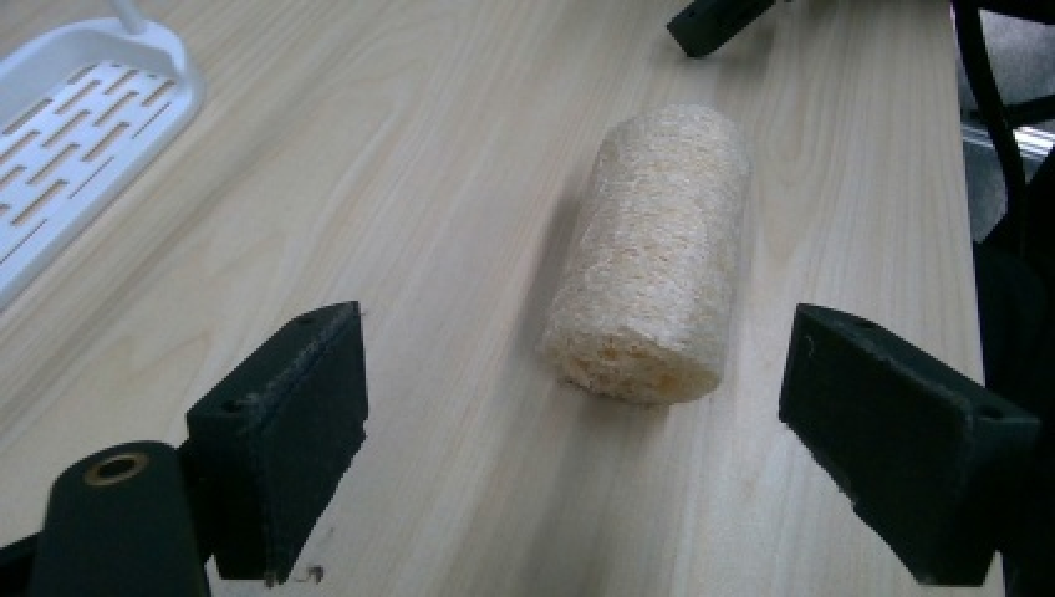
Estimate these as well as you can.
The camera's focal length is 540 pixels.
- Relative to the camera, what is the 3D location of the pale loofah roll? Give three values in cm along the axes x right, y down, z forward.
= (2.5, 0.8, 12.4)
